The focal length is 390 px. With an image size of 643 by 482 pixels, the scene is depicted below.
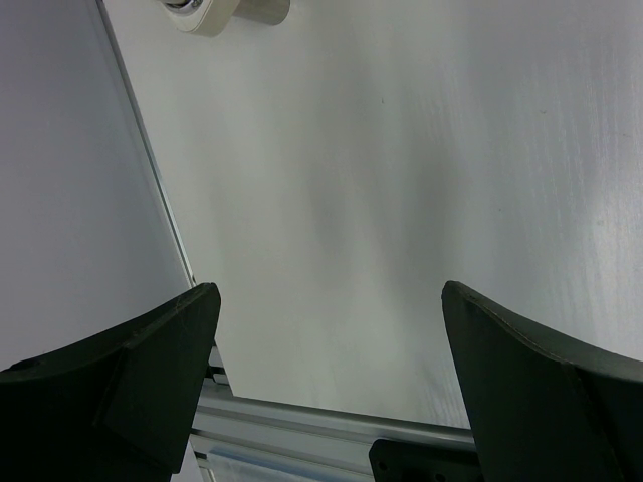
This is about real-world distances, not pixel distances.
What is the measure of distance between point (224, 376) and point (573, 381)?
0.345 meters

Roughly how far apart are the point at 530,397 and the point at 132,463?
8.8 centimetres

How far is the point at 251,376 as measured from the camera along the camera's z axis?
1.057 feet

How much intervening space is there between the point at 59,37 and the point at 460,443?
0.430 meters

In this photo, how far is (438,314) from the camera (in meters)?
0.226

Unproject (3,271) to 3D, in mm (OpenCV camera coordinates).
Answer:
(-231, 22, 277)

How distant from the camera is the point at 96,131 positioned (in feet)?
1.111

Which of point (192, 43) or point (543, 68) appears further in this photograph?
point (192, 43)

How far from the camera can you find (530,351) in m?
0.083

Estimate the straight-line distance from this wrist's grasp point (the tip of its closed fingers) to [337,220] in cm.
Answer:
9.5

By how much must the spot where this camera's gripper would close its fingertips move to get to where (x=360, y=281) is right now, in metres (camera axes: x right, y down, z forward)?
(0.020, 0.006, 0.094)

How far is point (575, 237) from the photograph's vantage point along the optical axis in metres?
0.181

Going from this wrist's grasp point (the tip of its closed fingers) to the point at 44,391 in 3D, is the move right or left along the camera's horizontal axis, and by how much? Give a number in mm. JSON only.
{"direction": "left", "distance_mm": 45}

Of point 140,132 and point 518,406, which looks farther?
point 140,132

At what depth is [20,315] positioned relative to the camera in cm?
28.4

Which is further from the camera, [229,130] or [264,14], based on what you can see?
[229,130]

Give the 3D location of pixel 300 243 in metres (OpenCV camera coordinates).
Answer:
(-0.017, 0.001, 0.256)

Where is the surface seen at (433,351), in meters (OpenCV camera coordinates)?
(0.064, 0.066, 0.235)

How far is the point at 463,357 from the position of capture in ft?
0.414

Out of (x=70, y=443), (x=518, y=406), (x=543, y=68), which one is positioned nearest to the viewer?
(x=70, y=443)

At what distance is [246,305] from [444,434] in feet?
0.536

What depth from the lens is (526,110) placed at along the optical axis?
17.4 cm

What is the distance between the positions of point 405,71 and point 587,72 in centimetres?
7.7

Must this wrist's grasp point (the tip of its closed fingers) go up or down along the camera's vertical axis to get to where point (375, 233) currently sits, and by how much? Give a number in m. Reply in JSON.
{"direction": "up", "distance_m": 0.024}

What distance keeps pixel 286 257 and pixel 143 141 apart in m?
0.170

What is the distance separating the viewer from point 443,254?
0.213 meters

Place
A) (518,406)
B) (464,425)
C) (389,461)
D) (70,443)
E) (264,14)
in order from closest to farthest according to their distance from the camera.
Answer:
(70,443) < (518,406) < (264,14) < (464,425) < (389,461)
